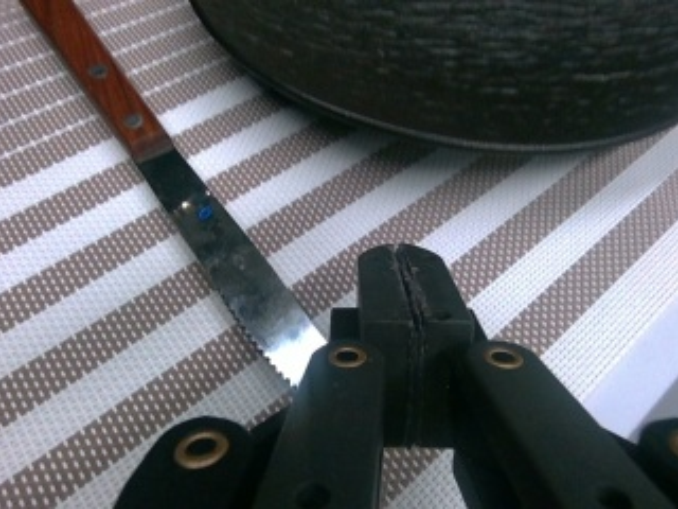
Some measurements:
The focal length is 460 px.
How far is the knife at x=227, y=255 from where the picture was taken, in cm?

It's 12.8 centimeters away.

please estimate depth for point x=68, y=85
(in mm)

It's 162 millimeters away.

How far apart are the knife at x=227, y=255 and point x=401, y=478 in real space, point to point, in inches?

Close to 2.8 inches.

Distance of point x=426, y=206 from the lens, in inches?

About 5.6 inches from the camera.

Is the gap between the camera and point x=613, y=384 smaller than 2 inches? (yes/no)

No.

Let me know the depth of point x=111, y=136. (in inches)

Depth: 6.0 inches.

